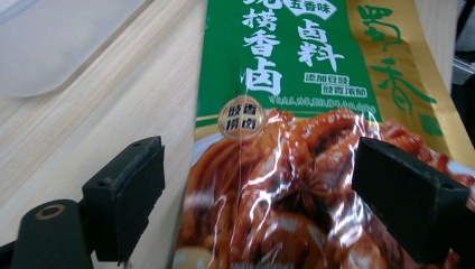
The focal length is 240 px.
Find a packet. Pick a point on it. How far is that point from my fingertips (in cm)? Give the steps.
Where the fingertips would meet: pixel (258, 150), depth ≈ 11.4 cm
Packet: pixel (320, 76), depth ≈ 14.2 cm
Forward = object depth − fingertip depth = 14.2 − 11.4 = 2.8 cm
Right of the fingertips ≈ 3.9 cm
Down from the fingertips ≈ -4.1 cm
Straight-line distance = √(forward² + right² + down²) = √(2.8² + 3.9² + (-4.1)²) = 6.3 cm
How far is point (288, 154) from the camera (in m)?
0.119
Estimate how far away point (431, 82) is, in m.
0.161
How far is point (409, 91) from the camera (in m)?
0.151
